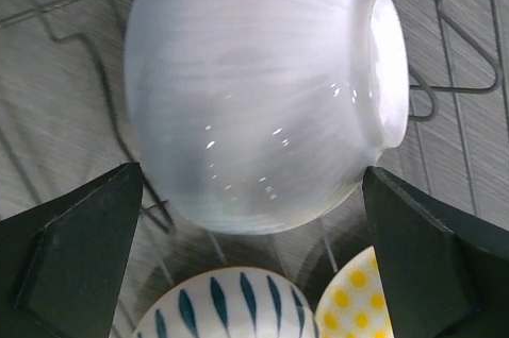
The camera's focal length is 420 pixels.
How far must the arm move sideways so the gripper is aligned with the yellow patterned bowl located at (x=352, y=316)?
right 5.8 cm

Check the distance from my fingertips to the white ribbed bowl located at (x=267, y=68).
about 4.7 cm

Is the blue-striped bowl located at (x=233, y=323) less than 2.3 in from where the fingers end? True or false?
false

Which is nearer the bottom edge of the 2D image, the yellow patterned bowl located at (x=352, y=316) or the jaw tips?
the yellow patterned bowl located at (x=352, y=316)

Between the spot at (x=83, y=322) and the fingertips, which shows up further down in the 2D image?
the spot at (x=83, y=322)

